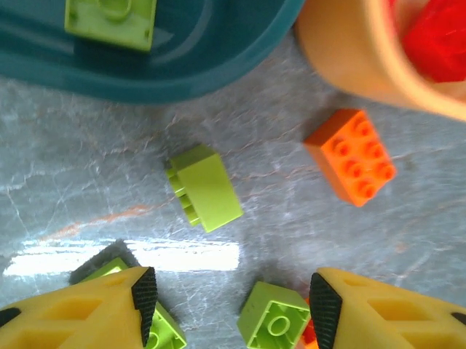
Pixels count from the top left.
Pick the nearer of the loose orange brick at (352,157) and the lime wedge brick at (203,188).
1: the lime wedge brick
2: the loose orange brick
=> 1
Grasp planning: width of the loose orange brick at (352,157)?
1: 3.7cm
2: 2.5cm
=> 1
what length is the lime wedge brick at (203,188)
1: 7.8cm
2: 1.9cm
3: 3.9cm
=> 3
